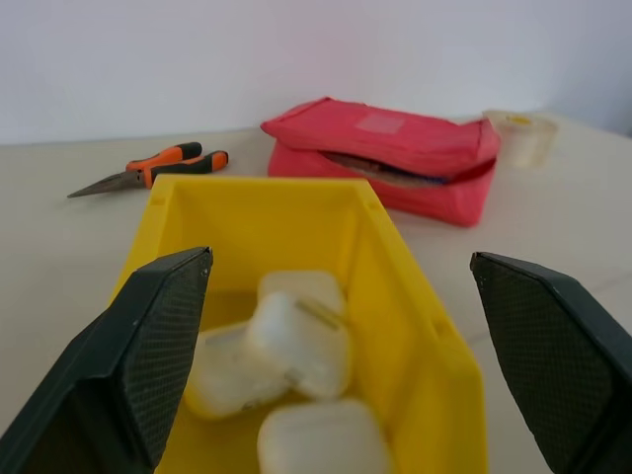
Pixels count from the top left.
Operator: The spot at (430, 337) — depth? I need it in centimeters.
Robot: 13.6
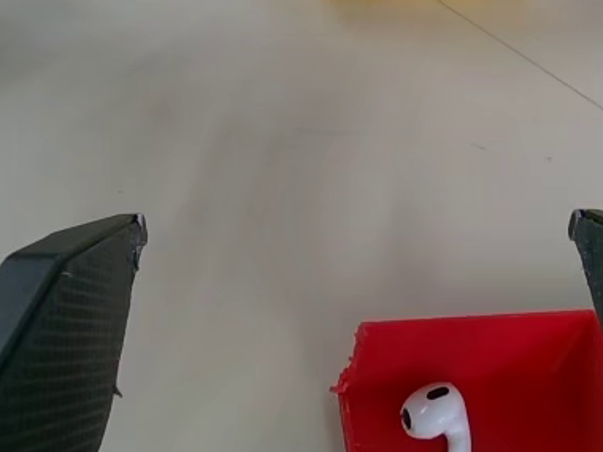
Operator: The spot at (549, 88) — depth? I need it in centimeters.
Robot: 34.8
